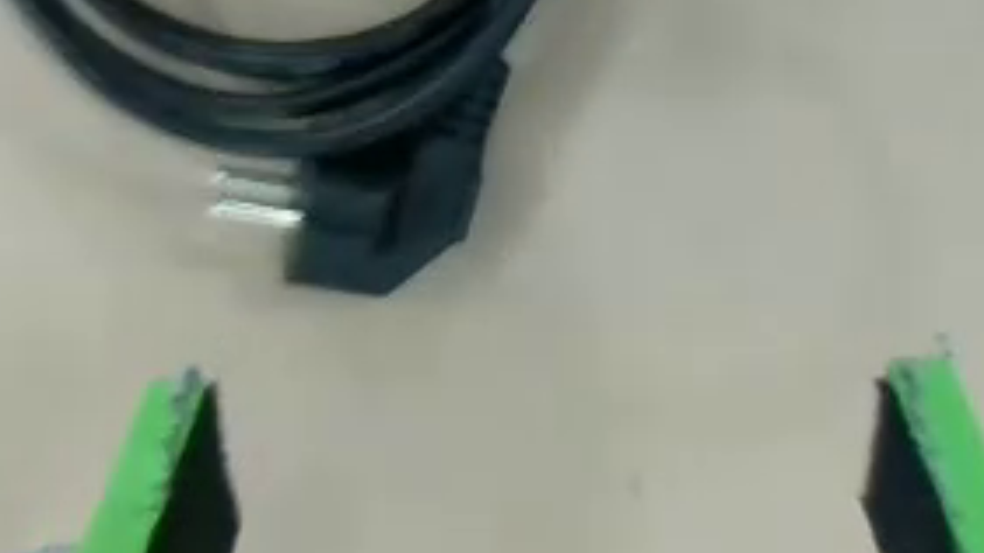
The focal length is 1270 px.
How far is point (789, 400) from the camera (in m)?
0.290
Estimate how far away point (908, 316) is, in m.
0.286
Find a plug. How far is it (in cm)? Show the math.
Pixel: (386, 208)
Endpoints: (363, 149), (415, 275)
Size in the image = √((415 − 363)² + (275 − 149)²) = 136 px
Actual size ≈ 3.1 cm
Distance from the camera = focal length × actual size / size in the image = 1270 × 3.1 / 136 = 28.9 cm
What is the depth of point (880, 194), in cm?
28.4
